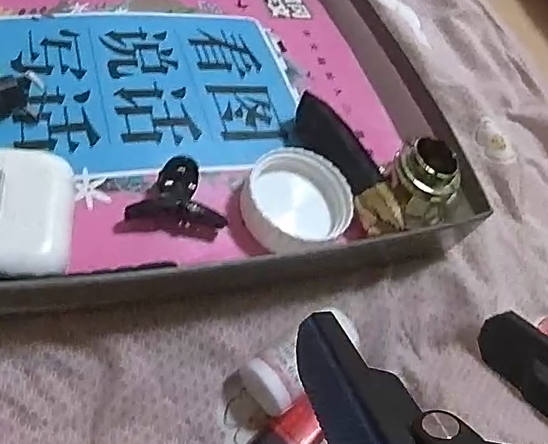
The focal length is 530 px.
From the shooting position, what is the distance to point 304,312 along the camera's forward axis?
0.771 ft

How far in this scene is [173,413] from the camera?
0.649 feet

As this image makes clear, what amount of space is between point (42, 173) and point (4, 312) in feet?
0.186

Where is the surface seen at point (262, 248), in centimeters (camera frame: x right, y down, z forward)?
(-0.5, 1.2, 23.4)

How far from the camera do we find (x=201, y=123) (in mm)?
258

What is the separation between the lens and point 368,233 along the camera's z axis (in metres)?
0.251

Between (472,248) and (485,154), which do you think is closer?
(472,248)

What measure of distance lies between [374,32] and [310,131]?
10.8cm

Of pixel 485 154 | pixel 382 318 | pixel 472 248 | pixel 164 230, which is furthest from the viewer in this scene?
pixel 485 154

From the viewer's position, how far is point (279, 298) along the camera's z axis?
9.16 inches

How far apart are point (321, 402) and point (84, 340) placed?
12.1 cm

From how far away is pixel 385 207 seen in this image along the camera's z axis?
24.4cm

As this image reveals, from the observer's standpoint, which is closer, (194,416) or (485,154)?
(194,416)

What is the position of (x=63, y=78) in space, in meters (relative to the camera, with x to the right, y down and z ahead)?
(-0.104, -0.072, 0.241)

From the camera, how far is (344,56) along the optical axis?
12.97 inches

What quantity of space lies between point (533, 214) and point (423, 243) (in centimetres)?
14.9

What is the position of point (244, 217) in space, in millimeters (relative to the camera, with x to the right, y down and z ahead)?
(-13, -2, 233)

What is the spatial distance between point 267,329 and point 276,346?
0.012 metres

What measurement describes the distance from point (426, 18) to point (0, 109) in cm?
36.2

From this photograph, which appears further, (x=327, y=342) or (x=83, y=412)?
(x=83, y=412)

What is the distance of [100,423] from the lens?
184 mm

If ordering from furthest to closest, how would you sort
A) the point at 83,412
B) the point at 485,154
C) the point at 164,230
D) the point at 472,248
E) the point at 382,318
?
the point at 485,154 → the point at 472,248 → the point at 382,318 → the point at 164,230 → the point at 83,412

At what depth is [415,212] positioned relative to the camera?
0.251 m
